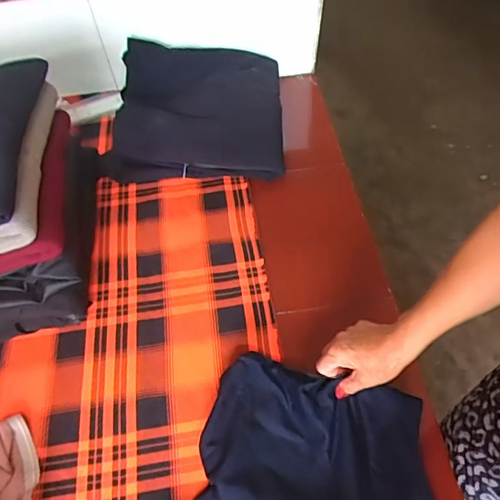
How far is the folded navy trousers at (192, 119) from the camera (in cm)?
87.0
